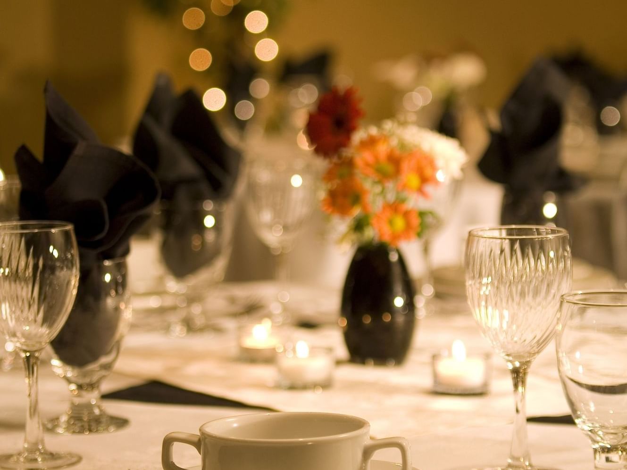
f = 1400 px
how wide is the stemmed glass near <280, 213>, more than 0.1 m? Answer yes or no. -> no
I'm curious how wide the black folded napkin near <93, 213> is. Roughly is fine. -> about 0.1 m
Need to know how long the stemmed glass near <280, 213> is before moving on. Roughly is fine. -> about 0.2 m
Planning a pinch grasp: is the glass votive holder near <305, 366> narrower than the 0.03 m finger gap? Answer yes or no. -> no
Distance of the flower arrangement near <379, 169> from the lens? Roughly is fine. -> about 1.4 m
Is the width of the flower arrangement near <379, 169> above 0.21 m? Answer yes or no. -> no
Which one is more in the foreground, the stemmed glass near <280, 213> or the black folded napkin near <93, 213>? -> the black folded napkin
